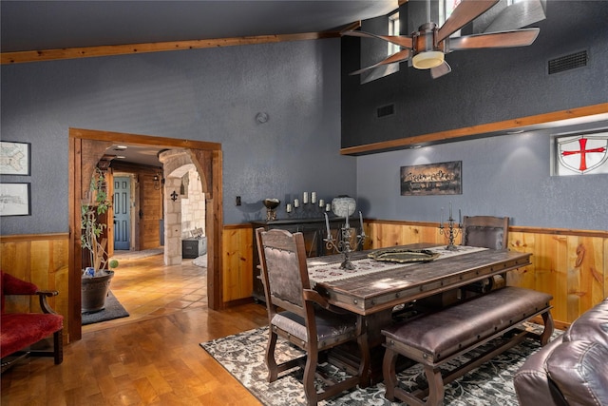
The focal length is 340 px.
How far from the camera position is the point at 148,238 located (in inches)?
366

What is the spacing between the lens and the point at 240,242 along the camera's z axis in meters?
4.38

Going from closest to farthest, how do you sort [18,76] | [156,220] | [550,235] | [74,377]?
[74,377], [18,76], [550,235], [156,220]

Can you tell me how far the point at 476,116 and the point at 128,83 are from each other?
3.73 m

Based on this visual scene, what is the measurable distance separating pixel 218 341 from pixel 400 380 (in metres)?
1.63

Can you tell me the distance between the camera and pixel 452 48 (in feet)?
8.66

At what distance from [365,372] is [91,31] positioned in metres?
3.45

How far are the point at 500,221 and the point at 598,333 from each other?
2.85 metres

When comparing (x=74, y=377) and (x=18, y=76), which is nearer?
(x=74, y=377)

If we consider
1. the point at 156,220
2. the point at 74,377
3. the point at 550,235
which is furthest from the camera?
the point at 156,220

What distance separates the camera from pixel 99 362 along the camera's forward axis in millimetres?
2770

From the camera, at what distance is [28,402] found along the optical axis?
87.0 inches

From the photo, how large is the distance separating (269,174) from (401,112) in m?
1.94

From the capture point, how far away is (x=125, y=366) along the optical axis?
270 centimetres

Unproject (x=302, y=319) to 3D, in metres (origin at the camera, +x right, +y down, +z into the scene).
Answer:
(-0.01, 0.79, 2.34)

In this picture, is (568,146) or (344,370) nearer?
(344,370)

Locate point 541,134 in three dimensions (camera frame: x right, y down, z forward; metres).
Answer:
(2.50, -0.72, 3.61)

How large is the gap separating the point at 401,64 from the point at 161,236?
790 cm

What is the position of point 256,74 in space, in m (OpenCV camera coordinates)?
(-0.63, -1.68, 4.52)

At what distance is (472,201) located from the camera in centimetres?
423

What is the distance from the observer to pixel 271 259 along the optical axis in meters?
2.34

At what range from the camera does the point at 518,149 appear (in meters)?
3.81

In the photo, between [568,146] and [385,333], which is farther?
[568,146]
